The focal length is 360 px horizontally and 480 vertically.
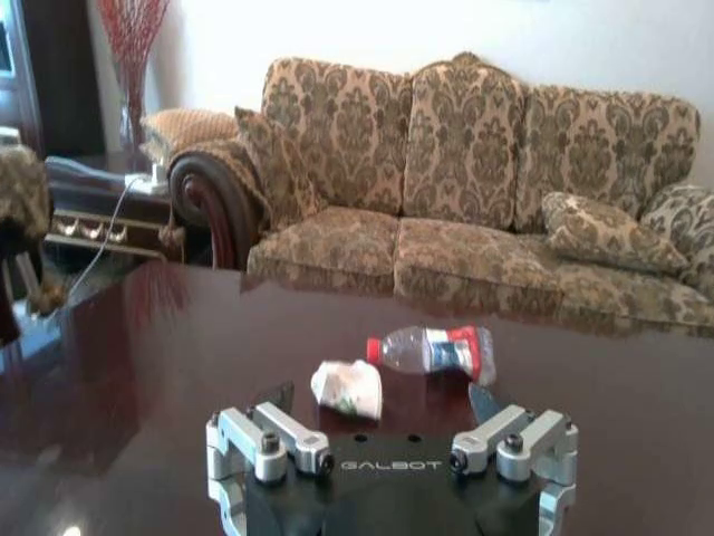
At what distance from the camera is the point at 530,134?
1781mm

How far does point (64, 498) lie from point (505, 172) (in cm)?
183.3

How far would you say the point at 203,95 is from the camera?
2211 millimetres

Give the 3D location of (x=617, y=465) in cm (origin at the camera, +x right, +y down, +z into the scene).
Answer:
(37.2, 20.8, 52.3)

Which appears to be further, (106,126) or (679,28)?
(106,126)

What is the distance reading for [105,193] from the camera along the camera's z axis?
59.11 inches

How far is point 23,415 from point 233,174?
0.965 metres

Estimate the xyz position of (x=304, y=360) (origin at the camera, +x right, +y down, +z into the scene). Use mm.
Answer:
(-106, 118, 670)

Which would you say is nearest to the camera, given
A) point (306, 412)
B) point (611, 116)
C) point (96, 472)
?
point (96, 472)

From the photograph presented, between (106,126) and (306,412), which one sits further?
(106,126)

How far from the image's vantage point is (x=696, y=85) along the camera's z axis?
1.910 meters

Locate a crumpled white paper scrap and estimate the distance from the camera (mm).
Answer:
(347, 389), 536 mm

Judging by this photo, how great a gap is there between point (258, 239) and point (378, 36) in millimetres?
1201

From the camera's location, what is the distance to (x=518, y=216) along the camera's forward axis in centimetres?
180.1

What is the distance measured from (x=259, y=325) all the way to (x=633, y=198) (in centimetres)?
182.8

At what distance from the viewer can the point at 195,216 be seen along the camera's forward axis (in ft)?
4.594

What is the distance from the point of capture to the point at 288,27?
81.84 inches

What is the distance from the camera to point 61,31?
6.593 ft

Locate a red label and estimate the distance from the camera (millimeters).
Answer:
(473, 347), 633 millimeters
